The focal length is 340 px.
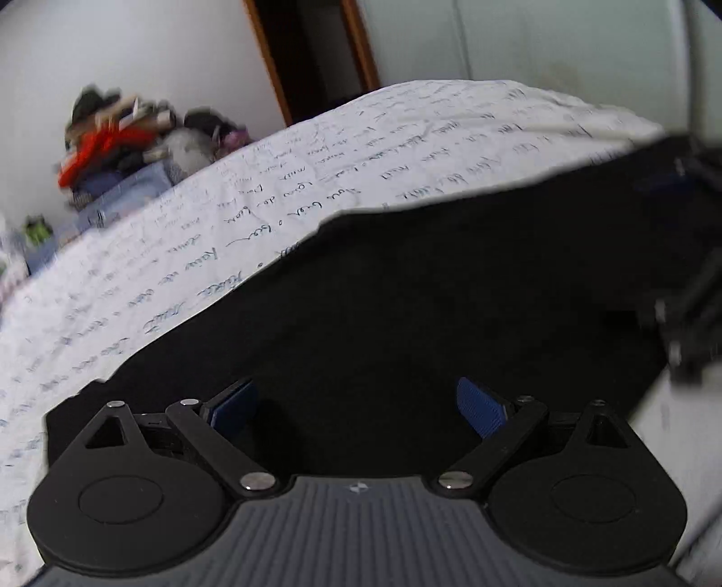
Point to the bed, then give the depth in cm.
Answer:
[280, 180], 43.9 cm

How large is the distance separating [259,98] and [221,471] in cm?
292.7

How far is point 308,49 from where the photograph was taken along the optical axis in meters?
3.340

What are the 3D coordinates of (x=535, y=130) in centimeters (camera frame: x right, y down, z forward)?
(22.6, -22.0, 35.1)

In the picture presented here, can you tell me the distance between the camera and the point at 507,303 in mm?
178

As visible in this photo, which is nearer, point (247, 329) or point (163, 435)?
point (163, 435)

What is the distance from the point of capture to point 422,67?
45.96 inches

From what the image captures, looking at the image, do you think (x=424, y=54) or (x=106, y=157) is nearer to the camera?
(x=424, y=54)

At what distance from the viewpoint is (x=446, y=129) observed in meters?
0.416

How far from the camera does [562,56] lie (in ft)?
1.847

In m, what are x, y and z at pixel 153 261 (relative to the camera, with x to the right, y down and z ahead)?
(-0.261, -0.051, 0.372)

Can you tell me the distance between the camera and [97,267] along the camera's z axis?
1.479 ft

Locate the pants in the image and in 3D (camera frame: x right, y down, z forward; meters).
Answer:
(451, 289), at (0.055, -0.008, 0.196)

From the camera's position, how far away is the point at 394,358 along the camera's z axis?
16.9cm

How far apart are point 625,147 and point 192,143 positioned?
2357mm

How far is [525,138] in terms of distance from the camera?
34.4 centimetres

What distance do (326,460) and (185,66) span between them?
2.883 m

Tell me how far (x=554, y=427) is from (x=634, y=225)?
8.55 inches

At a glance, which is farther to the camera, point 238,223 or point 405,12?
point 405,12
